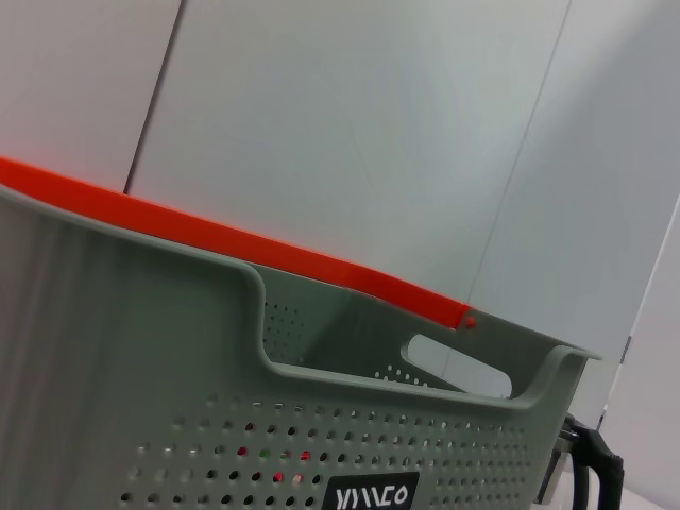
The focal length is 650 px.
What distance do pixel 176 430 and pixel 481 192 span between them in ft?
1.733

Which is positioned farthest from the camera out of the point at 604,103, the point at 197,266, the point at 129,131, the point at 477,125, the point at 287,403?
the point at 604,103

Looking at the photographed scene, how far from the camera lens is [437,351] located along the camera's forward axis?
718mm

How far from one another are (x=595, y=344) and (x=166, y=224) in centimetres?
67.2

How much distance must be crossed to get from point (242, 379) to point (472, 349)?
0.291m

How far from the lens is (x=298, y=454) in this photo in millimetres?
278

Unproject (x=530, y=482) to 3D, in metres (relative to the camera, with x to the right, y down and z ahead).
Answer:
(0.121, 0.137, 0.399)

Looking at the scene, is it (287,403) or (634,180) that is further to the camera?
(634,180)

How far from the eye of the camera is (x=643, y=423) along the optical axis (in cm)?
92.1

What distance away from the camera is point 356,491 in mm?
300

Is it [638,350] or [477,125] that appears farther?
[638,350]

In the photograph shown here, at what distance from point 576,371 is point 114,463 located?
0.893 feet

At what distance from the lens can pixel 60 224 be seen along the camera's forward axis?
0.216 metres

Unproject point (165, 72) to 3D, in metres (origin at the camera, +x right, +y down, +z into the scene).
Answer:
(-0.120, -0.134, 0.468)

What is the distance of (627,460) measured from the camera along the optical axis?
92.7 cm

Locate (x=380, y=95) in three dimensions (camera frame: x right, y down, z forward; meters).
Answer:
(0.044, -0.150, 0.592)

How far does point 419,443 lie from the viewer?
31.9cm

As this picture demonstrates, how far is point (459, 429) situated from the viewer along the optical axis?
33.7cm

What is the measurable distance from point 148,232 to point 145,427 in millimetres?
260

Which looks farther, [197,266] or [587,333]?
[587,333]

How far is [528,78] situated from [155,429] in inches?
23.91

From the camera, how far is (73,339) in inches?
8.76

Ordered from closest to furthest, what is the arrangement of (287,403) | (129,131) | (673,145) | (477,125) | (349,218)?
(287,403), (129,131), (349,218), (477,125), (673,145)
